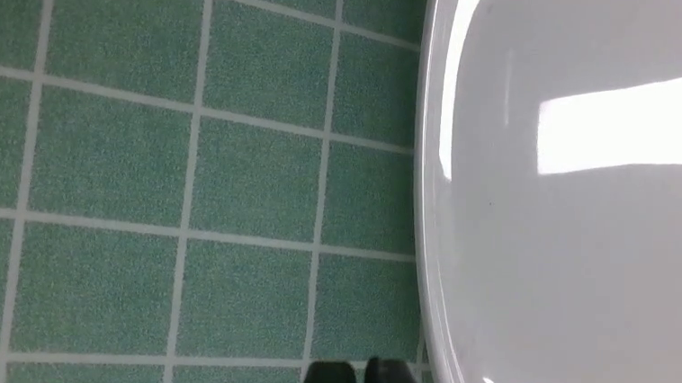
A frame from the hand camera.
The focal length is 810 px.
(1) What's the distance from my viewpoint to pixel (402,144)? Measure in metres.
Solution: Around 0.299 m.
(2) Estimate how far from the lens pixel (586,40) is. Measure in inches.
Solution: Estimated at 13.5 in.
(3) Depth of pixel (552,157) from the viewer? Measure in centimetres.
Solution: 33.0 cm, roughly.
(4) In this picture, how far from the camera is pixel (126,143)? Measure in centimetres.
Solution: Roughly 24.6 cm from the viewpoint.
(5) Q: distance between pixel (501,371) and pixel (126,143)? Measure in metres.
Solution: It comes to 0.167 m.
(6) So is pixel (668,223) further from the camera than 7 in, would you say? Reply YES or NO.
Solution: YES
